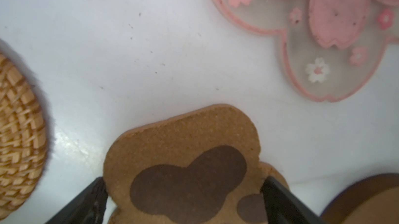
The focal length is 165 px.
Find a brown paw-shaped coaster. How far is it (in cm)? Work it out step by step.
Position in the image: (184, 137)
Edge pixels: (103, 175), (282, 175)
Size in the image = 282 - 103 = 179 px
Actual size ≈ 10.5 cm
Depth = focal length × actual size / size in the image = 165 × 10.5 / 179 = 9.7 cm
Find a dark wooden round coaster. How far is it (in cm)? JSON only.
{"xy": [375, 208], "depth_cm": 10.6}
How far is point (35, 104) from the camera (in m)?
0.08
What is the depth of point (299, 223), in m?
0.07
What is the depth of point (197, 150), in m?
0.09
